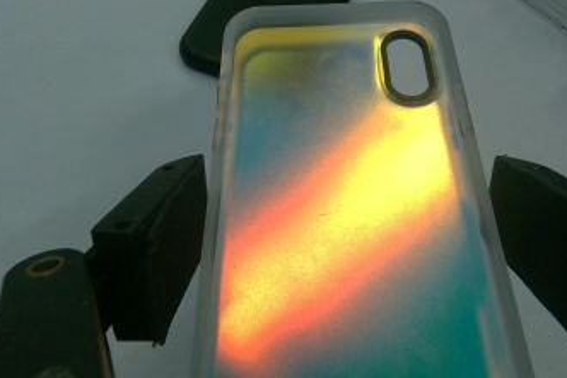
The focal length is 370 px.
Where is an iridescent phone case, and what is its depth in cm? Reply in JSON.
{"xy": [356, 288], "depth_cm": 7.9}
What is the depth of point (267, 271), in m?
0.080
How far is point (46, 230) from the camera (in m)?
0.145
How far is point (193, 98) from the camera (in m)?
0.188
